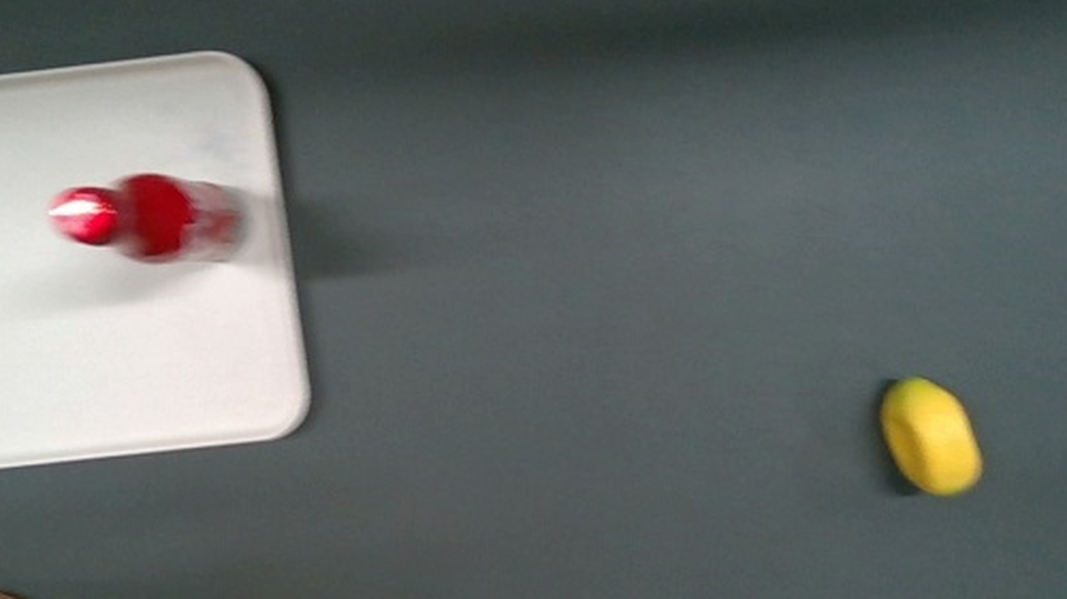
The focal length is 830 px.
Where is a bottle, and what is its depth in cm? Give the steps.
Pixel: (161, 218)
Edges: (145, 175), (145, 261)
Apparent size = 261 − 175 = 86 px
Actual size ≈ 4.6 cm
Depth = focal length × actual size / apparent size = 830 × 4.6 / 86 = 44.4 cm
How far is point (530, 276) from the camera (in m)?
0.58
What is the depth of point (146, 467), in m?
0.59
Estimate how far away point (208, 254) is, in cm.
52.4
